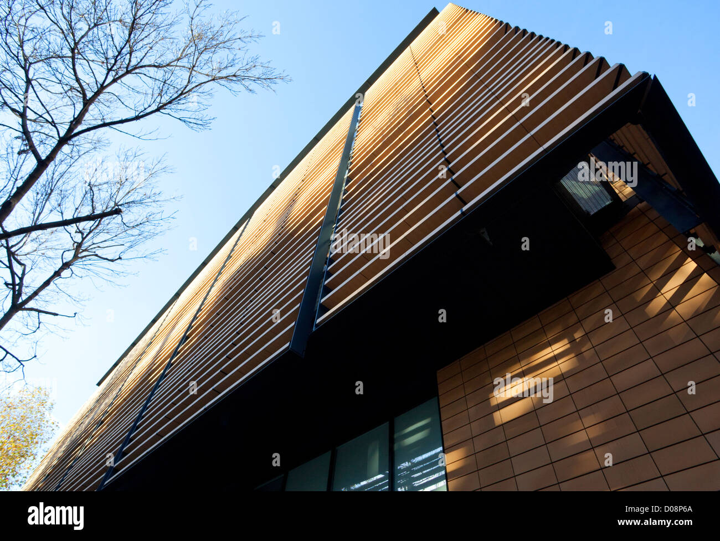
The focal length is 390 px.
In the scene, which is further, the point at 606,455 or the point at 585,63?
the point at 585,63

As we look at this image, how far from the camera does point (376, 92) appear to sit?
39.1 ft

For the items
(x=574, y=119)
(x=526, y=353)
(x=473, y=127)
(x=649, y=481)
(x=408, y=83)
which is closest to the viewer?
(x=649, y=481)

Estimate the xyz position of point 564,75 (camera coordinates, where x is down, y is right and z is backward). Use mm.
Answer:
(-1986, 2079, -3965)

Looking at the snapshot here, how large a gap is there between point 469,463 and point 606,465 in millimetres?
1178

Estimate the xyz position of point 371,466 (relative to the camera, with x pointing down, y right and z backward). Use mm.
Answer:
(2396, 139, -4770)

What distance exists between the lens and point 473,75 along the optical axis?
20.2 feet

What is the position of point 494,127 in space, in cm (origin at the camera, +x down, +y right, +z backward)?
(-160, 151, -438)

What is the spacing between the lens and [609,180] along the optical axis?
183 inches

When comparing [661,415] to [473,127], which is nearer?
[661,415]

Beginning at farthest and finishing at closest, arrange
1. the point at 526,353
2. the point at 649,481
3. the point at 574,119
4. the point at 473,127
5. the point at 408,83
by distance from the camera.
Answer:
the point at 408,83
the point at 473,127
the point at 526,353
the point at 574,119
the point at 649,481

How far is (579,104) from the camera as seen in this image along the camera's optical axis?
11.2 feet

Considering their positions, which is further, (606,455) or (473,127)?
(473,127)

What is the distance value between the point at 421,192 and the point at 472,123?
1140 mm

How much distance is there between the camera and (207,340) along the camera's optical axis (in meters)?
8.23

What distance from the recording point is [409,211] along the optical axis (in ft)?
15.8

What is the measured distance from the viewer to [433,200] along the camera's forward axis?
4484 mm

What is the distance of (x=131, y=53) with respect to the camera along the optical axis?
18.2ft

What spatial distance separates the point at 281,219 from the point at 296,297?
530 cm

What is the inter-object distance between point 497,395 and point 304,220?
5601 millimetres

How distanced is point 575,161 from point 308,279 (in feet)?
11.6

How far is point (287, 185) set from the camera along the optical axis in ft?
45.9

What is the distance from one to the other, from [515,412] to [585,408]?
0.62 metres
